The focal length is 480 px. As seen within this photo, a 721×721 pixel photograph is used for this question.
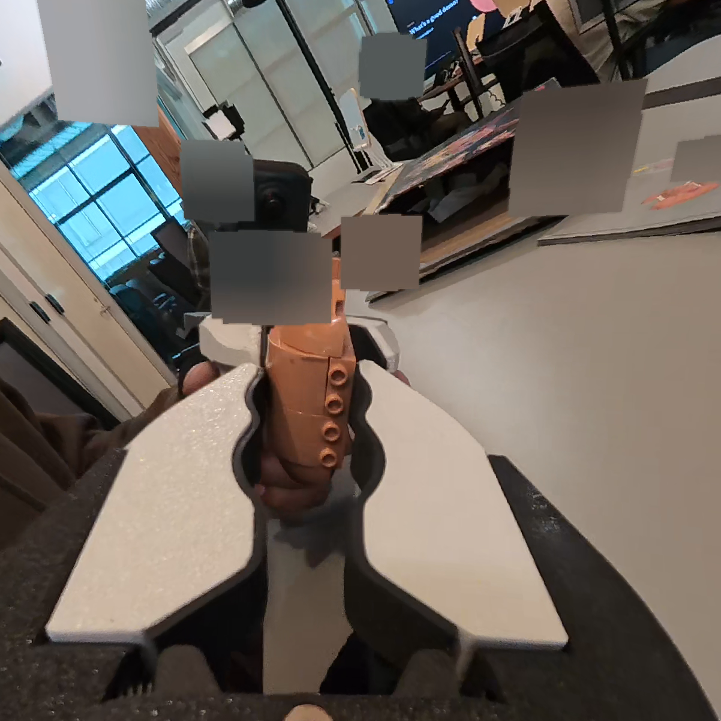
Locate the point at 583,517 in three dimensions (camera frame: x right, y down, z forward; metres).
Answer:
(0.093, 0.069, 0.212)

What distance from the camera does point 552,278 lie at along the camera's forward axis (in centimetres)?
41.4

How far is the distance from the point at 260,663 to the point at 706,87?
733 mm

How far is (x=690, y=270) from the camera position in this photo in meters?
0.329

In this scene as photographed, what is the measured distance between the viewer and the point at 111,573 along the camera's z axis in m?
0.064

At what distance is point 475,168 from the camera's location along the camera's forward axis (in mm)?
726

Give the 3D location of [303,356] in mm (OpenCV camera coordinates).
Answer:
(-16, 0, 122)

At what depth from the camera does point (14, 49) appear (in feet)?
11.569

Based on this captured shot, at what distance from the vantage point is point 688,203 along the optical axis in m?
0.389

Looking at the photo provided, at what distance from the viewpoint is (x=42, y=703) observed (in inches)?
1.90

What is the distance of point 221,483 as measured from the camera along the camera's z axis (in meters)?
0.083

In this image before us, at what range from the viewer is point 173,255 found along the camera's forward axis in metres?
2.578

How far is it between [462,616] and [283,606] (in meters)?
0.215

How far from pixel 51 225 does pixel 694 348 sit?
4.473 m

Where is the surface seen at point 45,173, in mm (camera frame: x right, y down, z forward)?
(-3279, -1893, 4837)
